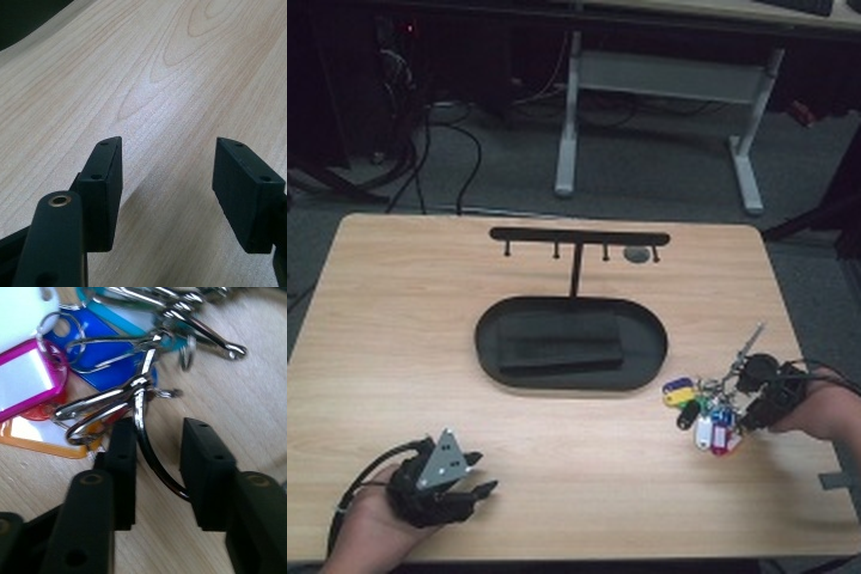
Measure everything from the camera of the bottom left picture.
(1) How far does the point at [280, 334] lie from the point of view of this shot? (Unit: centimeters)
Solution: 10 centimeters.
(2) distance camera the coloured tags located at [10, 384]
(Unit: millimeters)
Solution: 91 millimeters.
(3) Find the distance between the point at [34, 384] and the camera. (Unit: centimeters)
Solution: 9 centimeters.
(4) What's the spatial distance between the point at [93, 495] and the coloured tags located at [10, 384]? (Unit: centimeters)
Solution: 6 centimeters.
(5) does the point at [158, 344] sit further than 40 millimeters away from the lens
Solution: Yes.
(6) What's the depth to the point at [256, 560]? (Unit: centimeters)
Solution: 6 centimeters.
